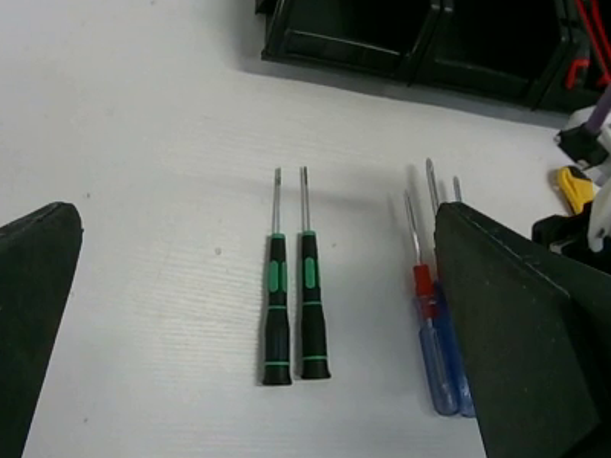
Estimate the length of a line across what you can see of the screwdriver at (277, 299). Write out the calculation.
Physical size ≈ 14.4 cm
Edge pixels: (277, 168), (277, 383)
Size in pixels = 383 - 168 = 215 px
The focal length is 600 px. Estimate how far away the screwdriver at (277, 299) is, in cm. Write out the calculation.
Depth = focal length · physical size / size in pixels = 600 · 14.4 / 215 = 40.2 cm
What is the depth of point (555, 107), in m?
0.50
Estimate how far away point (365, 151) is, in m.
0.46
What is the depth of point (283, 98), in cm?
44.8
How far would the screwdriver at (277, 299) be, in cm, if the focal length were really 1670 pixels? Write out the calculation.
Depth = focal length · physical size / size in pixels = 1670 · 14.4 / 215 = 111.9 cm
